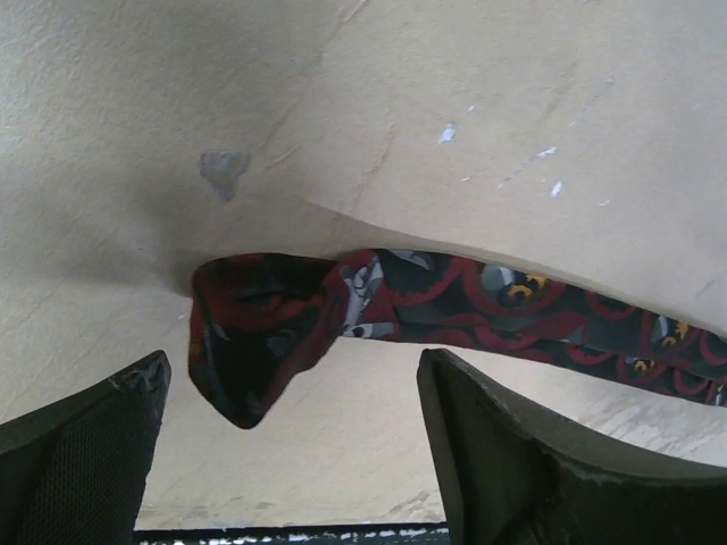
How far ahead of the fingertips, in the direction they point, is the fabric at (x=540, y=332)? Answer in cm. 7.1 cm.
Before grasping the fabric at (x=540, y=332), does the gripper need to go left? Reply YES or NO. NO.
